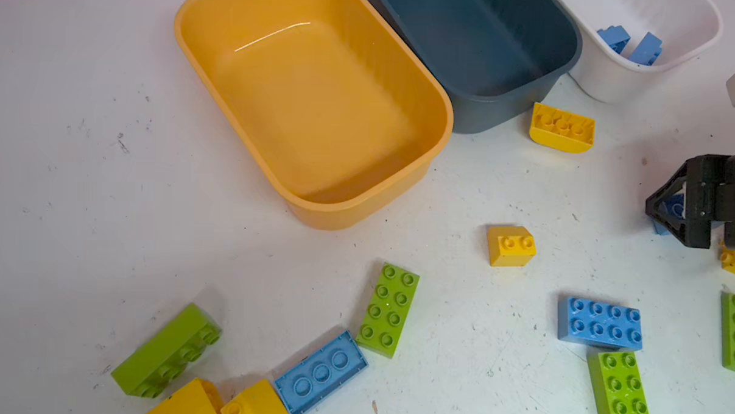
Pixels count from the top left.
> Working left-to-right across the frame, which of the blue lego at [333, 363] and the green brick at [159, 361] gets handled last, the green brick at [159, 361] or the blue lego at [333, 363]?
the blue lego
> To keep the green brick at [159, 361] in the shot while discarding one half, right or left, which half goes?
right
